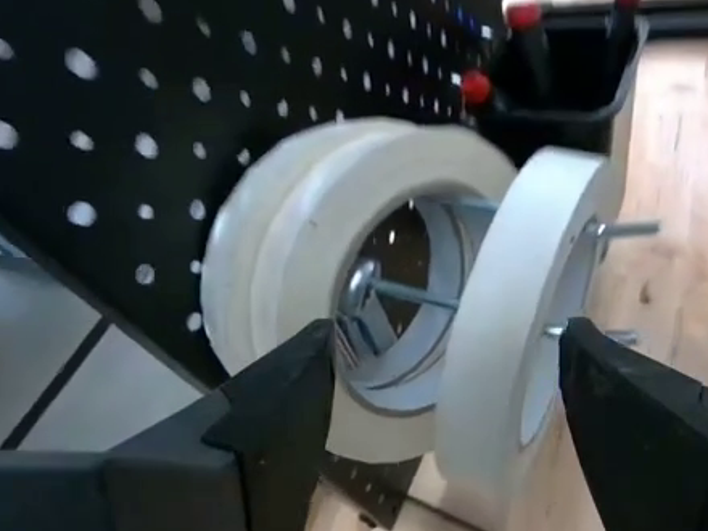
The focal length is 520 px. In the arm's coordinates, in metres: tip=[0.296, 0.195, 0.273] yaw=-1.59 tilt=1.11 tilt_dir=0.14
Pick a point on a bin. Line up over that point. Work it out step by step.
Bin: pixel (568, 81)
Spot straight below the gripper: (482, 413)
Gap right in the picture ≈ 0.069 m
Gap up in the picture ≈ 0.251 m
Picture right, in the arm's axes = (cos(yaw), sin(yaw)) = (cos(-1.59), sin(-1.59)) = (-0.019, -1.000)
Picture up, in the arm's axes = (-sin(yaw), cos(yaw)) = (1.000, -0.019)
Move = gap right × picture right + gap up × picture up = 0.069 × (-0.019, -1.000) + 0.251 × (1.000, -0.019) = (0.250, -0.074) m
Goal = tip + move = (0.296, 0.195) + (0.250, -0.074) = (0.546, 0.121) m
Distance to move = √(0.250² + (-0.074)²) = 0.261 m
Already lined up (within 0.02 m)? 0.261 ≥ 0.02, so no
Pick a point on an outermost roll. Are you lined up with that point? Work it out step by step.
Outermost roll: pixel (530, 324)
Spot straight below the gripper: (482, 413)
Gap right in the picture ≈ 0.017 m
Gap up in the picture ≈ 0.016 m
Picture right, in the arm's axes = (cos(yaw), sin(yaw)) = (cos(-1.59), sin(-1.59)) = (-0.019, -1.000)
Picture up, in the arm's axes = (-sin(yaw), cos(yaw)) = (1.000, -0.019)
Move = gap right × picture right + gap up × picture up = 0.017 × (-0.019, -1.000) + 0.016 × (1.000, -0.019) = (0.016, -0.017) m
Goal = tip + move = (0.296, 0.195) + (0.016, -0.017) = (0.312, 0.178) m
Distance to move = √(0.016² + (-0.017)²) = 0.023 m
Lined up (within 0.02 m)? 0.023 ≥ 0.02, so no
